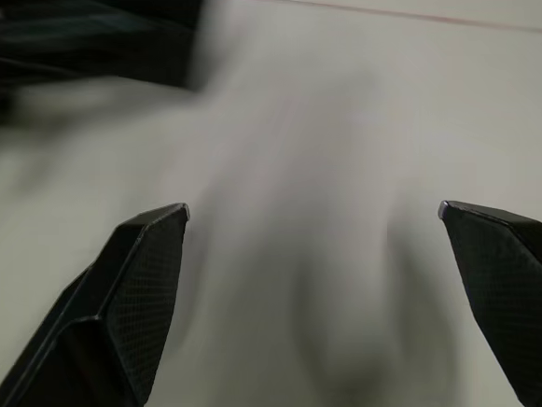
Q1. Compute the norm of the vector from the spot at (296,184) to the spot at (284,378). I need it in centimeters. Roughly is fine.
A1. ~8 cm.

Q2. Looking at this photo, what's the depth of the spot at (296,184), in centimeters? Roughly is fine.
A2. ~15 cm.

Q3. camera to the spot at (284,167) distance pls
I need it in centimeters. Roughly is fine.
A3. ~16 cm.

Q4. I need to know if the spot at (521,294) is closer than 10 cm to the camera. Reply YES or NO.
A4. YES.

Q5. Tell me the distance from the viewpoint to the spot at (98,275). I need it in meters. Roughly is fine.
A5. ~0.06 m.

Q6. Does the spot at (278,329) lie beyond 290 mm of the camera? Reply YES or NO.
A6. NO.

